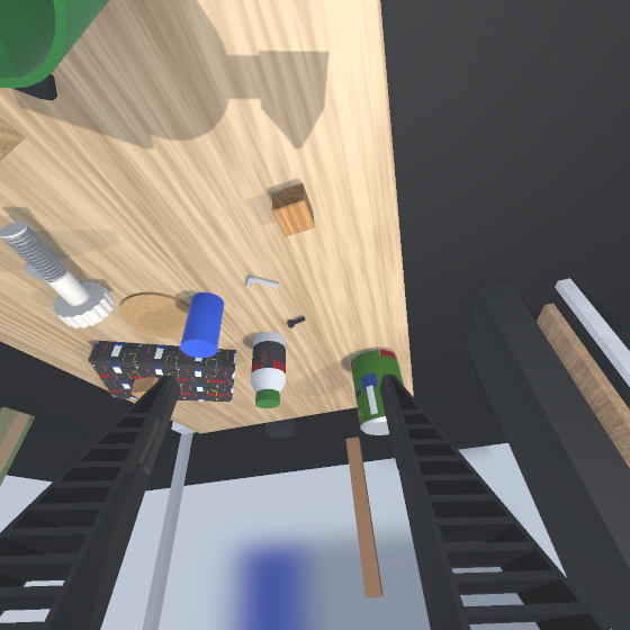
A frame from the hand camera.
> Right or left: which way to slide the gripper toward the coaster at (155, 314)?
Left.
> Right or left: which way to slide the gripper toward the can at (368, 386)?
Right.
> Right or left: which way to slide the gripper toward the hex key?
Left.
